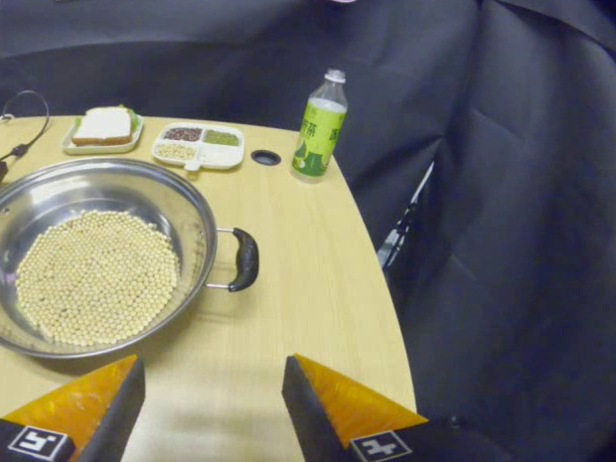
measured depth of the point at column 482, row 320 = 28.0 inches
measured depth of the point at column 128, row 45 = 21.9 inches
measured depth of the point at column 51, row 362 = 7.6 inches
